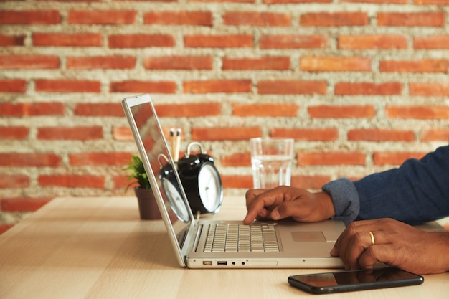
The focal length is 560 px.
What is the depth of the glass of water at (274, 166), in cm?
143.1
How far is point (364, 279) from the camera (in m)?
0.814
